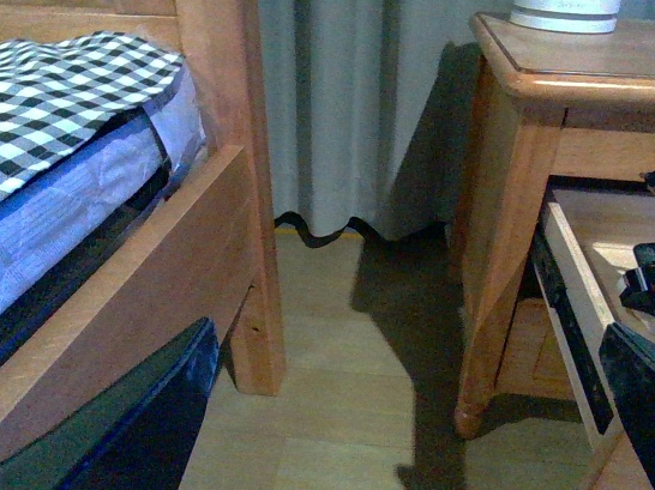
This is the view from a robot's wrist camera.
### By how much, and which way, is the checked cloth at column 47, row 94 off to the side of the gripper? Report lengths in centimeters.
left 21.7 cm

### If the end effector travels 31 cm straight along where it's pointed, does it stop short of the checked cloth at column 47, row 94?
no

